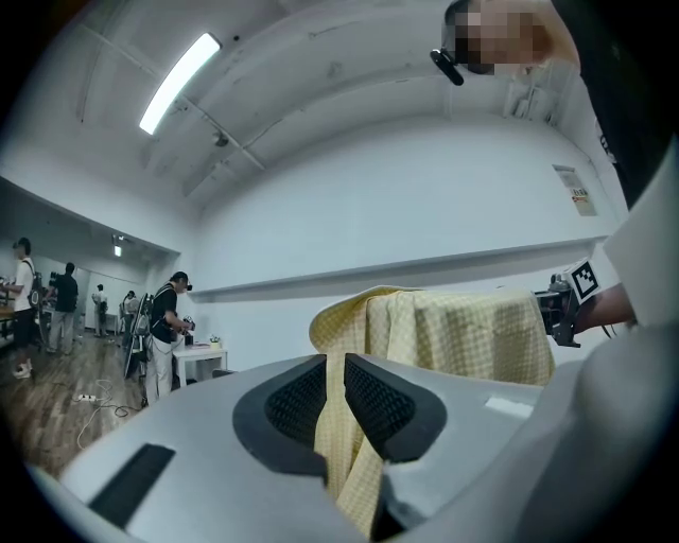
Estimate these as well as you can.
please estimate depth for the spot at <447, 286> 3 ft, roughly.
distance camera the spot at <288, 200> I'd say 5 ft.
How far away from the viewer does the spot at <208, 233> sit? About 7 ft.
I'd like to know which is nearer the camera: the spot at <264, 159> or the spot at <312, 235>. The spot at <312, 235> is closer to the camera.
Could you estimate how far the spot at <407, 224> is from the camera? Approximately 3 ft.
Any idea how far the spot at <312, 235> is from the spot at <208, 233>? About 7 ft apart.
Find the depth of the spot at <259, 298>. Close to 5 ft.
